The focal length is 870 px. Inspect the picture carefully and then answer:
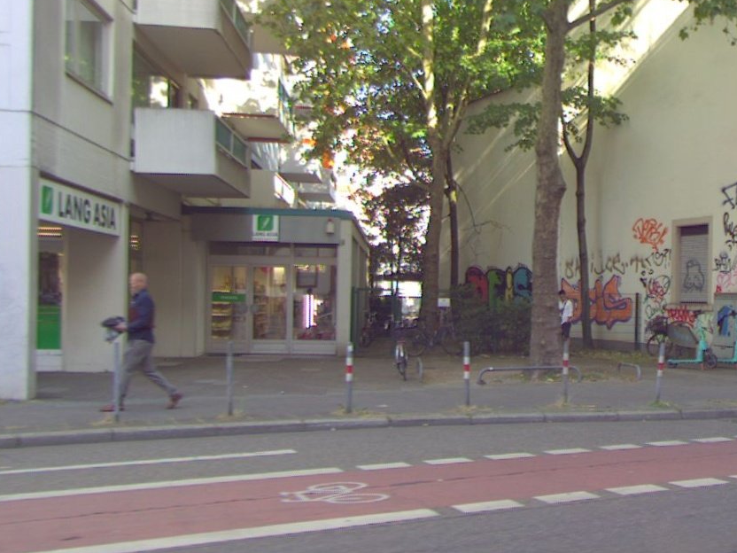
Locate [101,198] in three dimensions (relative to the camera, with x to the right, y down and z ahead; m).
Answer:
(-4.72, -1.33, 16.77)

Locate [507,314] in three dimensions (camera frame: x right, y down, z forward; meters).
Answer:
(3.63, 0.93, 22.44)

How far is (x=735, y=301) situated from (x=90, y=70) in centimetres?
1393

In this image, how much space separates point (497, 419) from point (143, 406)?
465 centimetres

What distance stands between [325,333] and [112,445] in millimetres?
13245

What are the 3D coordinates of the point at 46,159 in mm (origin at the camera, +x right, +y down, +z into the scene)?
(-4715, -1656, 14034)

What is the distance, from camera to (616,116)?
23796 millimetres

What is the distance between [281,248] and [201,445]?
13.6 meters

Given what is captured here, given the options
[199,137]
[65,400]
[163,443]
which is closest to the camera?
[163,443]

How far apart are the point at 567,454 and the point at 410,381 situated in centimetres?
667

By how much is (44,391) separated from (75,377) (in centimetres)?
209

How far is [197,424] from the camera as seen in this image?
10902 mm

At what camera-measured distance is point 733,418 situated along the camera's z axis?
440 inches

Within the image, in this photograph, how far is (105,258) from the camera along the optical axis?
57.5 feet

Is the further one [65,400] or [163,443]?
[65,400]

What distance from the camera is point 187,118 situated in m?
17.7

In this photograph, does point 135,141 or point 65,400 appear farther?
point 135,141

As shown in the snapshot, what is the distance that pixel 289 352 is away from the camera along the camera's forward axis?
852 inches

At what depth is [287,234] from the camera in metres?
21.7

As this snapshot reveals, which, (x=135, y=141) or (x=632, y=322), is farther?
(x=632, y=322)

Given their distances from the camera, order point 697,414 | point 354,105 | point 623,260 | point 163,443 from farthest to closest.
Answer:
point 354,105
point 623,260
point 697,414
point 163,443

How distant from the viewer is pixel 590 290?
24931mm

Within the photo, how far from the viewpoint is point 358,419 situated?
37.6 feet
